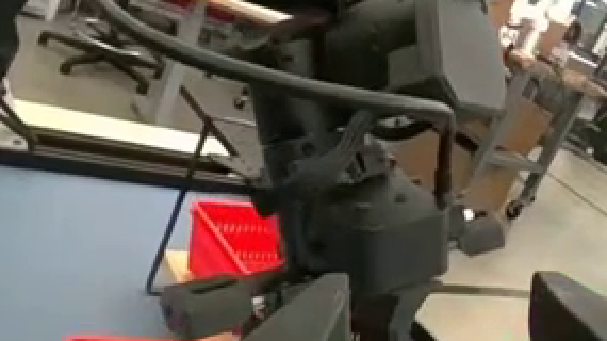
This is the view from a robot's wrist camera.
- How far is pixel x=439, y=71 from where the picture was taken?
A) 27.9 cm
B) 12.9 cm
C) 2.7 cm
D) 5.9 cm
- A) 27.9 cm
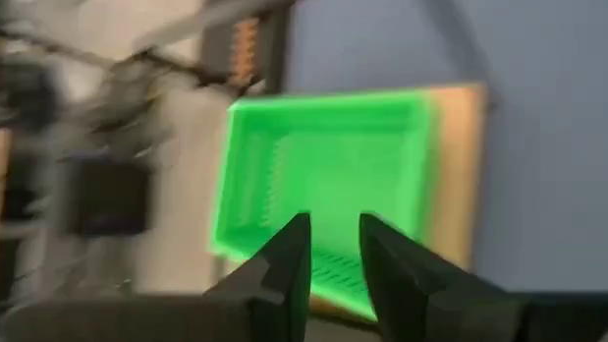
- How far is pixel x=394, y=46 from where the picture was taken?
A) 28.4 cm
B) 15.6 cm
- A) 28.4 cm
